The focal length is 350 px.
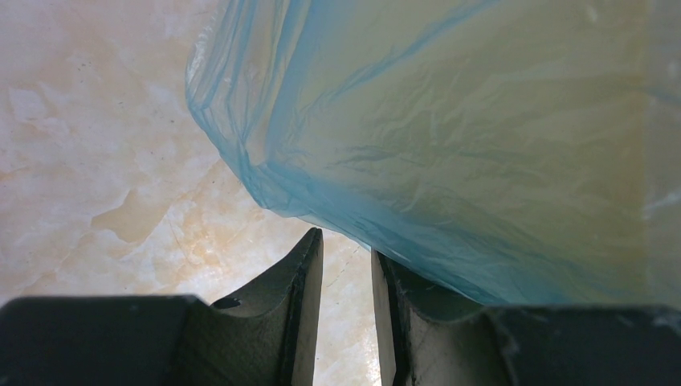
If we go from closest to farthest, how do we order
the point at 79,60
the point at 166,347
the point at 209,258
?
the point at 166,347 → the point at 79,60 → the point at 209,258

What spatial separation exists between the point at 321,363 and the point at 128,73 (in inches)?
10.28

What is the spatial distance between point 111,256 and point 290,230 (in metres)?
0.117

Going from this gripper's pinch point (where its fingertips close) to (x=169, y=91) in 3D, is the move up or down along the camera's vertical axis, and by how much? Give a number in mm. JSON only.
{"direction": "up", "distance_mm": 83}

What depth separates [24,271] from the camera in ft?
0.639

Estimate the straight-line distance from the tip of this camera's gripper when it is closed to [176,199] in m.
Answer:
0.136

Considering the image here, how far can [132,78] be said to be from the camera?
0.671 feet

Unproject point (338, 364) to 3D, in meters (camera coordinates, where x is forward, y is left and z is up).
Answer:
(0.308, 0.007, -0.153)

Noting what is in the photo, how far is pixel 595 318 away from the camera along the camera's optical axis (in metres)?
0.032

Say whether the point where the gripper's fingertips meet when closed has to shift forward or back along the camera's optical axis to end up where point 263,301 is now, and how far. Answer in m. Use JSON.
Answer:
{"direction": "back", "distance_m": 0.074}

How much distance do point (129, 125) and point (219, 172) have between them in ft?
0.193

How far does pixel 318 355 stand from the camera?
29.7 cm

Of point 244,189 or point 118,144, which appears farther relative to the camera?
point 244,189

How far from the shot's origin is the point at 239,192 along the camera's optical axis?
0.800 feet

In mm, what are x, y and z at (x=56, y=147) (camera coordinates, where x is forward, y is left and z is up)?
(193, 163, 26)

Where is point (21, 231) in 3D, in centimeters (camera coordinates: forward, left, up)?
(19.1, 18.1, -2.1)

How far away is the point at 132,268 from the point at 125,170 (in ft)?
0.206

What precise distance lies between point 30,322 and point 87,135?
0.210 meters

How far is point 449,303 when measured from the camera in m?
0.075

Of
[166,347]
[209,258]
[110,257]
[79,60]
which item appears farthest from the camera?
[209,258]

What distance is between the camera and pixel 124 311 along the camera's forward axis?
3.3cm

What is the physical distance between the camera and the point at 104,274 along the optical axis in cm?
21.3

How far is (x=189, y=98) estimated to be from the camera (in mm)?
220

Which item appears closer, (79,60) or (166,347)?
(166,347)

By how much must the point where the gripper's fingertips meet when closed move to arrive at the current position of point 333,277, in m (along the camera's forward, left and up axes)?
(0.142, 0.011, -0.052)

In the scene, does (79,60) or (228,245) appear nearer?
(79,60)

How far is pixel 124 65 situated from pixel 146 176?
6.6 centimetres
